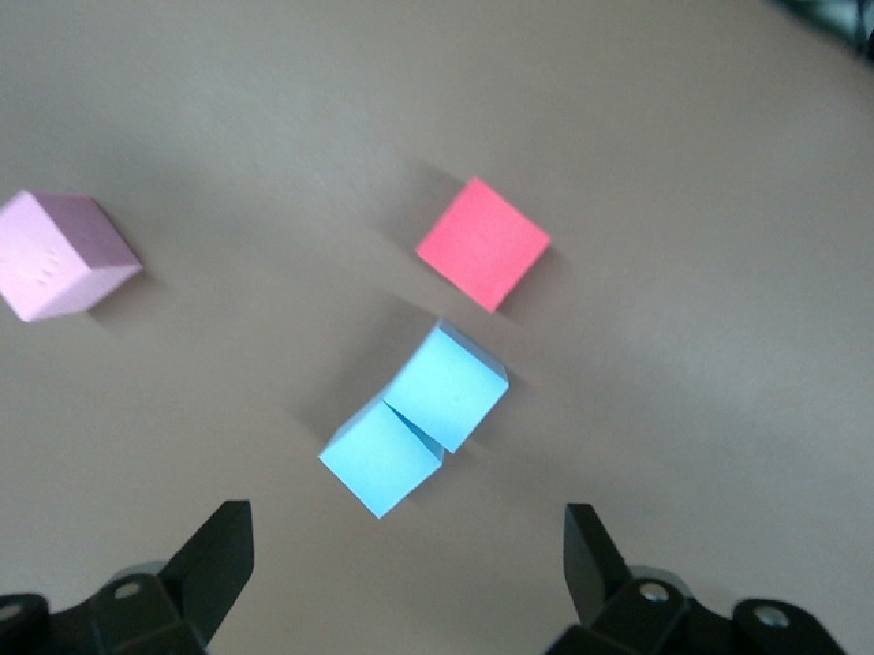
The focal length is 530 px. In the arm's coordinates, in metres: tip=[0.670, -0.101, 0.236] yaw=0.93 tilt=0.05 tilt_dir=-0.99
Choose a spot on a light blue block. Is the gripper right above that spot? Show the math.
Light blue block: pixel (451, 382)
Going straight down, the gripper lands at: (430, 389)
Gap right in the image ≈ 0.014 m
Gap up in the image ≈ 0.004 m
Image right, in the arm's axes = (cos(yaw), sin(yaw)) = (cos(0.93), sin(0.93)) = (0.598, 0.802)
Image up, in the arm's axes = (-sin(yaw), cos(yaw)) = (-0.802, 0.598)
Move = gap right × image right + gap up × image up = 0.014 × (0.598, 0.802) + 0.004 × (-0.802, 0.598) = (0.005, 0.014) m
New position = tip + move = (0.670, -0.101) + (0.005, 0.014) = (0.675, -0.087) m
Length of the move = √(0.005² + 0.014²) = 0.015 m
Lined up (within 0.02 m)? 0.015 < 0.02, so yes
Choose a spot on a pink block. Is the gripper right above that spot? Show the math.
Pink block: pixel (64, 258)
Going straight down, the gripper lands at: (430, 389)
Gap right in the image ≈ -0.234 m
Gap up in the image ≈ 0.090 m
Image right, in the arm's axes = (cos(yaw), sin(yaw)) = (cos(0.93), sin(0.93)) = (0.598, 0.802)
Image up, in the arm's axes = (-sin(yaw), cos(yaw)) = (-0.802, 0.598)
Move = gap right × image right + gap up × image up = -0.234 × (0.598, 0.802) + 0.090 × (-0.802, 0.598) = (-0.212, -0.134) m
New position = tip + move = (0.670, -0.101) + (-0.212, -0.134) = (0.458, -0.235) m
Length of the move = √((-0.212)² + (-0.134)²) = 0.251 m
Lined up (within 0.02 m)? 0.251 ≥ 0.02, so no
